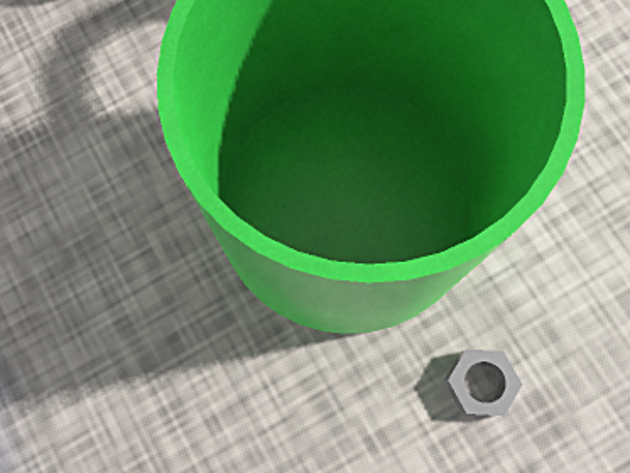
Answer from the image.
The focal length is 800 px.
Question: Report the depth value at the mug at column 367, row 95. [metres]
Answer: 0.232 meters

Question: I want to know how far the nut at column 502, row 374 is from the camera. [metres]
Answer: 0.212 meters

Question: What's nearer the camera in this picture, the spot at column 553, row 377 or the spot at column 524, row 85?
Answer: the spot at column 524, row 85

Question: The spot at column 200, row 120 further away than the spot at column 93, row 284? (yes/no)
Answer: no

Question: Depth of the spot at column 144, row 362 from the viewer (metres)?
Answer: 0.220 meters

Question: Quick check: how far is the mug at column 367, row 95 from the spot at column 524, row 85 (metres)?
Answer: 0.073 meters

